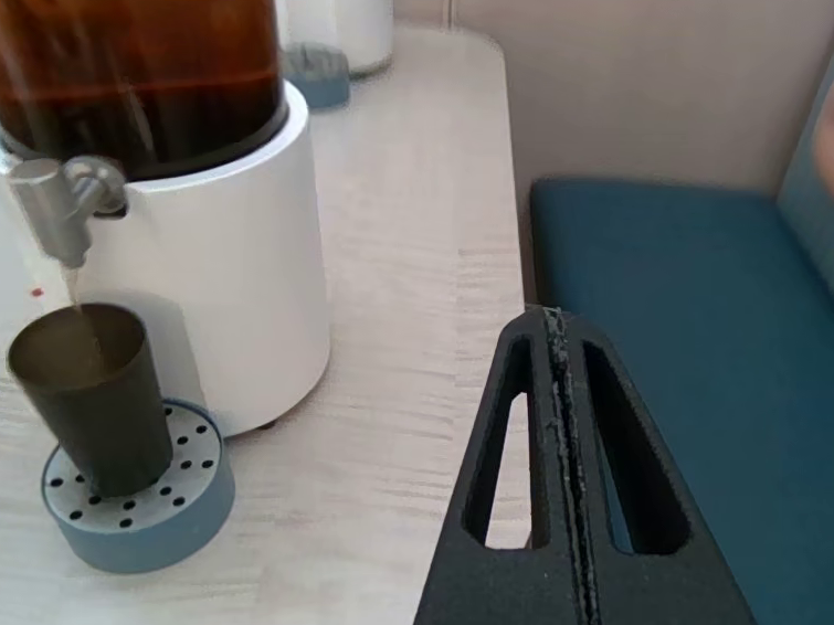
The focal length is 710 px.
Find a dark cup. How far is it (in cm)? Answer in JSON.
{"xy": [90, 400], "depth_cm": 41.1}
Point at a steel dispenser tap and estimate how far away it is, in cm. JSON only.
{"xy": [62, 202], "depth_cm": 37.1}
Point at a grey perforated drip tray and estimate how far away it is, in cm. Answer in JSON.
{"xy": [139, 511], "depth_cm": 46.9}
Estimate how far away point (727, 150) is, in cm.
155.3
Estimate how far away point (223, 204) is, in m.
0.444
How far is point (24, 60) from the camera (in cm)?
37.4
